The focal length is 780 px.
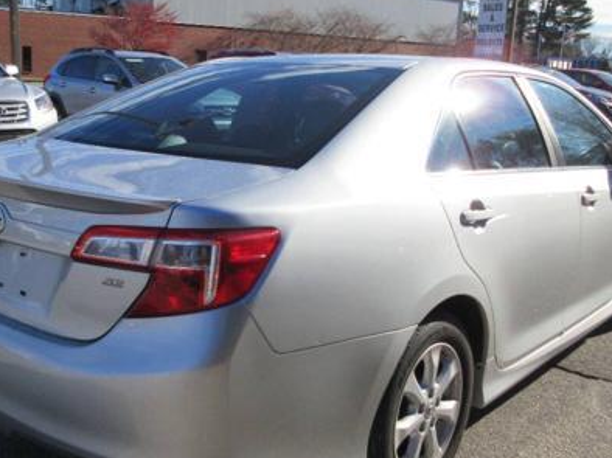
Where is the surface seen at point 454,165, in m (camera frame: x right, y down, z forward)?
(0.57, -0.25, 3.04)

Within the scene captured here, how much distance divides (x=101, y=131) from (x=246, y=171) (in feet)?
3.24

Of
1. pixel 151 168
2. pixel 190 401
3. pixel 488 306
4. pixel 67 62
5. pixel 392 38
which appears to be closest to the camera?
pixel 190 401

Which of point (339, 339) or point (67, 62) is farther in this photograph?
point (67, 62)

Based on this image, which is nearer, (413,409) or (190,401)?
(190,401)

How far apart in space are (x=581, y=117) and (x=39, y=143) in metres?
2.92

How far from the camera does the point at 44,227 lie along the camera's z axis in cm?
232

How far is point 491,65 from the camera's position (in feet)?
11.9

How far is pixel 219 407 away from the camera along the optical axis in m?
2.10

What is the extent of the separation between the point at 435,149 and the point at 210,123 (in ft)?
2.89

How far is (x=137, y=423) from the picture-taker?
211cm

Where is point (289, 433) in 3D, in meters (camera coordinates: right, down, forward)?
(-0.05, 0.60, 2.27)

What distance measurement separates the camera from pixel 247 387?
2.14m

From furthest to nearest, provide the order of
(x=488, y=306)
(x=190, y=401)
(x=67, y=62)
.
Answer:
(x=67, y=62)
(x=488, y=306)
(x=190, y=401)

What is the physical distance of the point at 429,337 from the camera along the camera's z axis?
8.95 feet

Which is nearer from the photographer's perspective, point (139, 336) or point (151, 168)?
point (139, 336)

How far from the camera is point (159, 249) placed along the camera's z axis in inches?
83.5

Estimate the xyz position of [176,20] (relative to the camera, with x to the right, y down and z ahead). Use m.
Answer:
(-8.02, -12.87, 47.14)

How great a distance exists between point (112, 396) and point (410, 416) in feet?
3.68

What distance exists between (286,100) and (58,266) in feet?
4.06

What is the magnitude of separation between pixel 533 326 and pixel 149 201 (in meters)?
2.06

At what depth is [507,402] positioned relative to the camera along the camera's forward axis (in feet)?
12.8

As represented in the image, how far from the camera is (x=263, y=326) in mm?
2145
